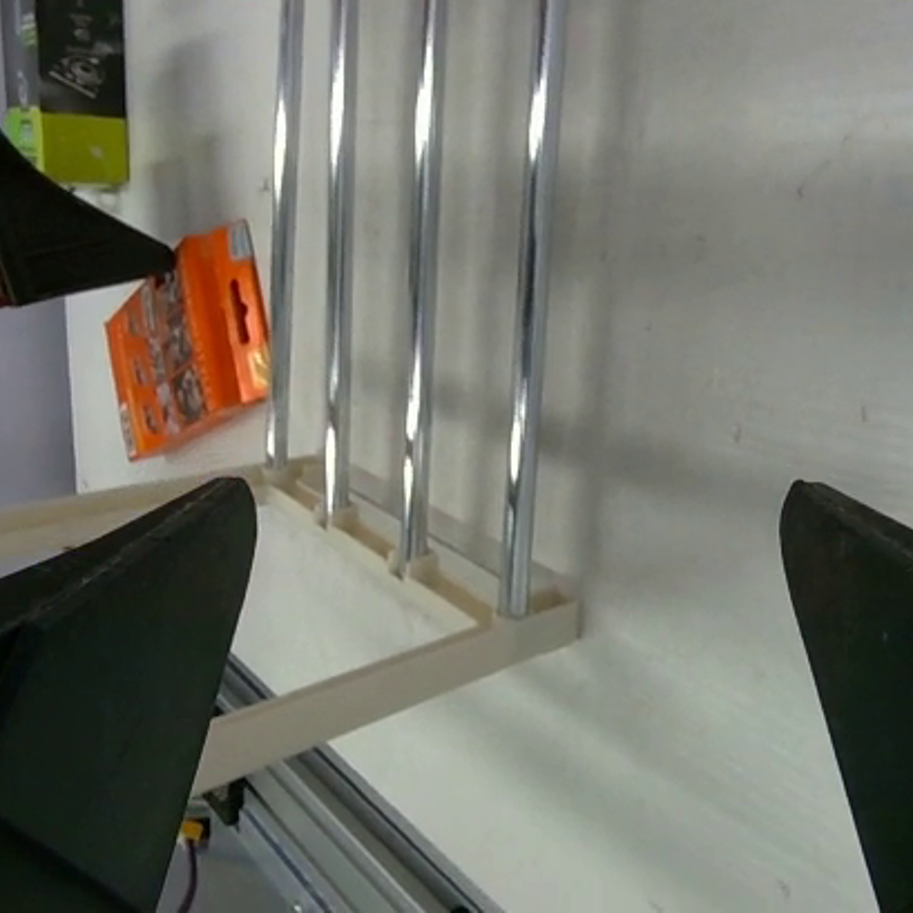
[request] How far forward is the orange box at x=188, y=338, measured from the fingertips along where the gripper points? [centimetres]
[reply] 24
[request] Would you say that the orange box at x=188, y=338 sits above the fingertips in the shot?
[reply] yes
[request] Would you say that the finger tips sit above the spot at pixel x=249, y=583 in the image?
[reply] yes
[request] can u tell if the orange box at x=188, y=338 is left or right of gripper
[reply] left
